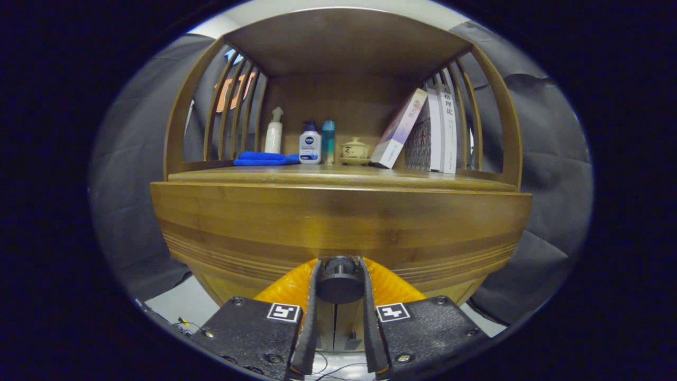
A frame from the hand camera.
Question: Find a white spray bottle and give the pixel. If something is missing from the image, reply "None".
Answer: (x=274, y=132)

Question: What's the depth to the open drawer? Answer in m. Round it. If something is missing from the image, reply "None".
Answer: None

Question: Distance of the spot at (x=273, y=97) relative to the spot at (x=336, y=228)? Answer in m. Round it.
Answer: 0.54 m

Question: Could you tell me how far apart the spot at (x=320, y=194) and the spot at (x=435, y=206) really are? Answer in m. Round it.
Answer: 0.11 m

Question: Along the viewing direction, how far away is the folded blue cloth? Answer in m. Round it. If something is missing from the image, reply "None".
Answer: 0.35 m

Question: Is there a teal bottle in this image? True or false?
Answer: True

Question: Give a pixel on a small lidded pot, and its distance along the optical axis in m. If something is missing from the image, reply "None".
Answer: (x=354, y=149), 0.41 m

